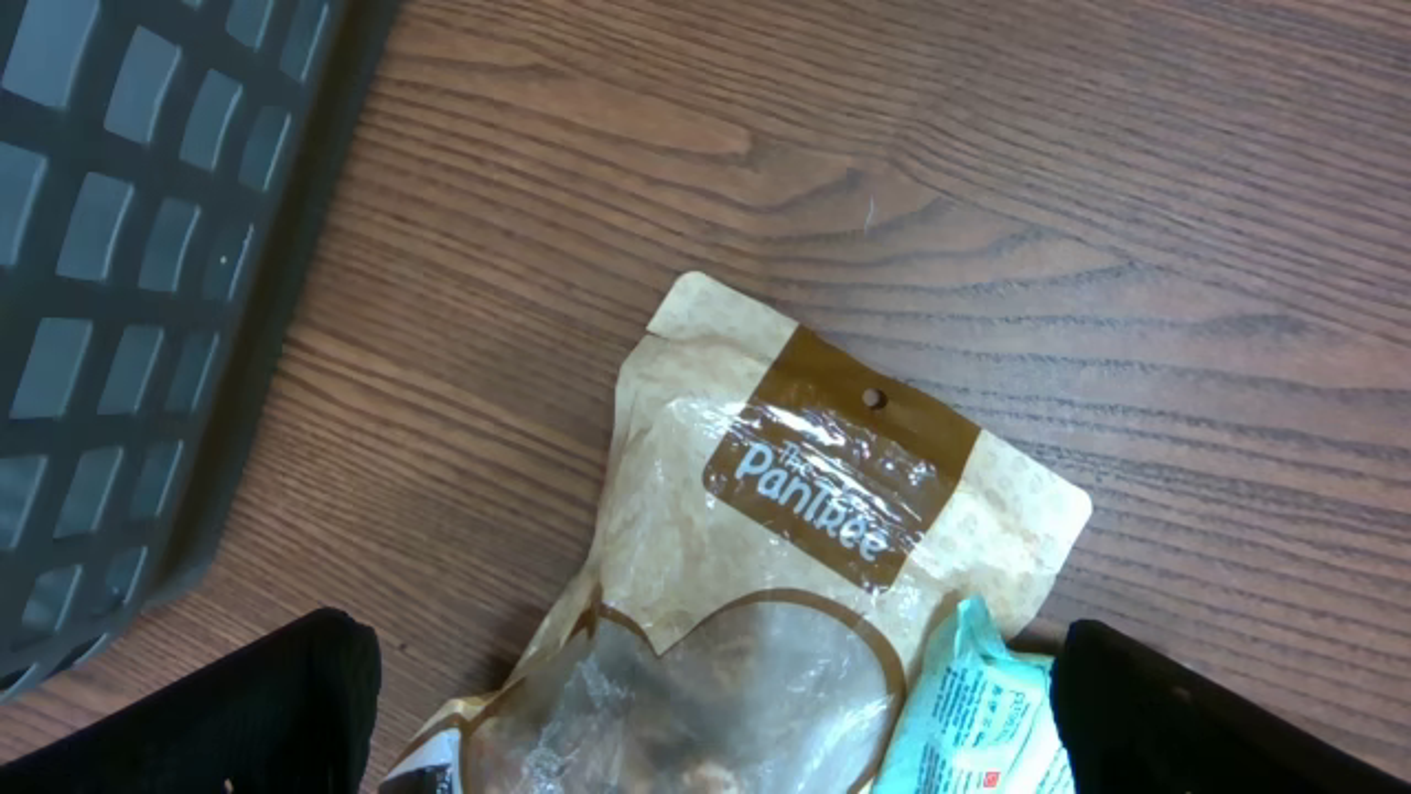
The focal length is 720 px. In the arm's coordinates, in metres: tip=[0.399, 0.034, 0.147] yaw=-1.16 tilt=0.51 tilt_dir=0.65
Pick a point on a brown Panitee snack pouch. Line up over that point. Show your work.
Brown Panitee snack pouch: at (821, 508)
Going straight down, the gripper lands at: (758, 524)
Gap right in the image ≈ 0.019 m
Gap up in the image ≈ 0.005 m
Image right, in the arm's axes = (cos(yaw), sin(yaw)) = (cos(-1.16), sin(-1.16)) = (0.399, -0.917)
Image up, in the arm's axes = (-sin(yaw), cos(yaw)) = (0.917, 0.399)
Move = gap right × image right + gap up × image up = 0.019 × (0.399, -0.917) + 0.005 × (0.917, 0.399) = (0.012, -0.015) m
Target = tip + move = (0.399, 0.034) + (0.012, -0.015) = (0.411, 0.019) m
Distance to move = √(0.012² + (-0.015)²) = 0.019 m
Lined up to begin with (within 0.02 m)? 0.019 < 0.02, so yes
